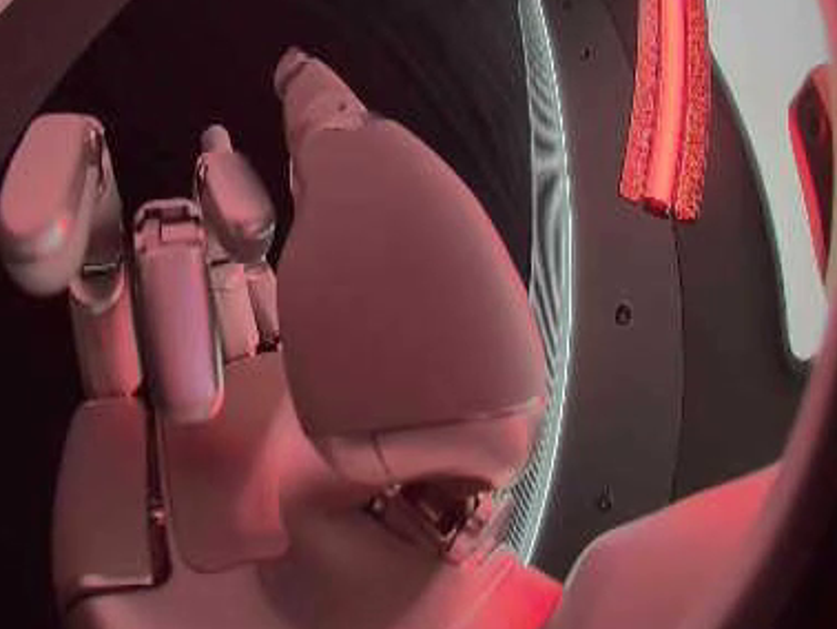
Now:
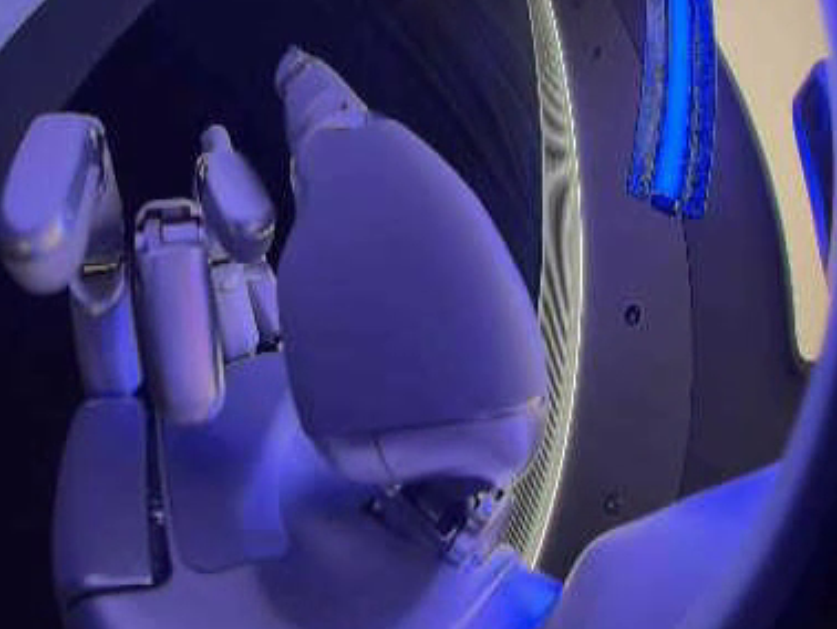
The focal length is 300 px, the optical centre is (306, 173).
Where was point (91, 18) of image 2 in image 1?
[63, 20]
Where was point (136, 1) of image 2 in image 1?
[112, 1]
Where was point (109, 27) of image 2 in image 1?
[83, 29]
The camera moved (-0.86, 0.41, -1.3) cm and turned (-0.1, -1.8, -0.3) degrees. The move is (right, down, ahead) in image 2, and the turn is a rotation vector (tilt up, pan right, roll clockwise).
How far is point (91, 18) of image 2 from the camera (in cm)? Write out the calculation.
Same point in image 1: (63, 20)
Lens distortion: too large to triangulate
Depth ≈ 20.3 cm
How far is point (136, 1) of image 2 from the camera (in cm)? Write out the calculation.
Same point in image 1: (112, 1)
Lens distortion: too large to triangulate
Depth ≈ 26.0 cm
